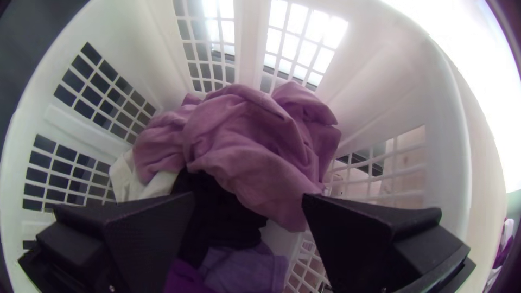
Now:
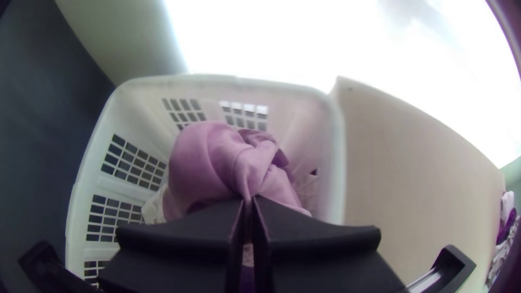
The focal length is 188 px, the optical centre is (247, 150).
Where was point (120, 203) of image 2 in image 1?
[77, 155]
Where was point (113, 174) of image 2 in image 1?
[73, 106]
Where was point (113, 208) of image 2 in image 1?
[66, 161]
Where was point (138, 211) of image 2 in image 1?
[105, 172]
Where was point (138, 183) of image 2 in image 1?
[109, 128]
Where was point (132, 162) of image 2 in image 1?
[105, 93]
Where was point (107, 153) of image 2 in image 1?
[69, 69]
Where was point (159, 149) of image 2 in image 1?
[151, 85]
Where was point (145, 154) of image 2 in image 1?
[127, 85]
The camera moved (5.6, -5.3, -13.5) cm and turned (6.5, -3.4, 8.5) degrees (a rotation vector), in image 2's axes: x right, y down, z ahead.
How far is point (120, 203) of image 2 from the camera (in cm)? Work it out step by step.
In image 1: (77, 155)
Lens distortion: too large to triangulate
Depth by eye ≈ 31.9 cm
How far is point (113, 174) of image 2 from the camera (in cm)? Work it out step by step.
In image 1: (73, 106)
Lens distortion: too large to triangulate
Depth by eye ≈ 29.9 cm
